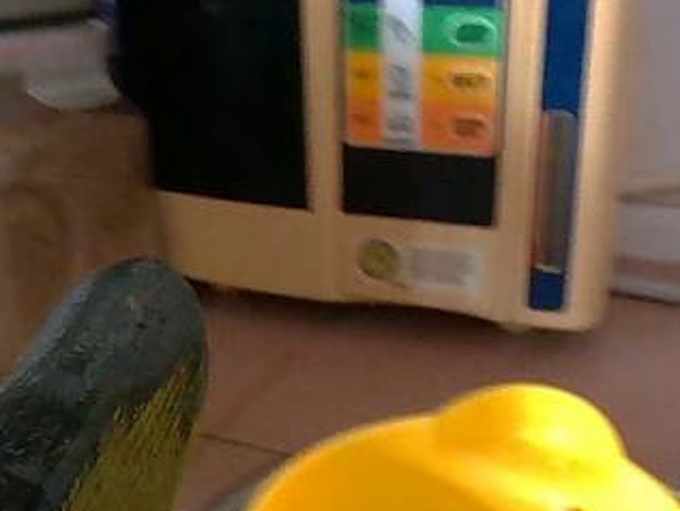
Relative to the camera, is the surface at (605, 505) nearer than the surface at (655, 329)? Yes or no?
Yes

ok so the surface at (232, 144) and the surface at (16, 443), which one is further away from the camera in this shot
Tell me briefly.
The surface at (232, 144) is further.

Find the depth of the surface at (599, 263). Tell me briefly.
Maybe 0.367 m.

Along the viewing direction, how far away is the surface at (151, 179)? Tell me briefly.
Maybe 0.406 m.

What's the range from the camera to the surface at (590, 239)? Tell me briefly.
It's 0.360 m away.

